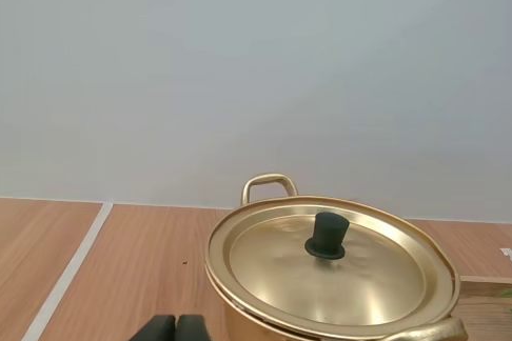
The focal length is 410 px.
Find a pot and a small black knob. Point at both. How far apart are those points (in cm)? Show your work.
Pot: pixel (335, 289), depth ≈ 25.0 cm
Small black knob: pixel (331, 226), depth ≈ 26.7 cm
Offset in the image plane ≈ 3.9 cm
Depth offset = 26.7 − 25.0 = 1.7 cm
Straight-line distance = √(offset in the image plane² + depth offset²) = √(3.9² + 1.7²) = 4.3 cm
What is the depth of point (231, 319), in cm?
27.6
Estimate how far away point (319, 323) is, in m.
0.23
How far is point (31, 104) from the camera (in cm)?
44.1
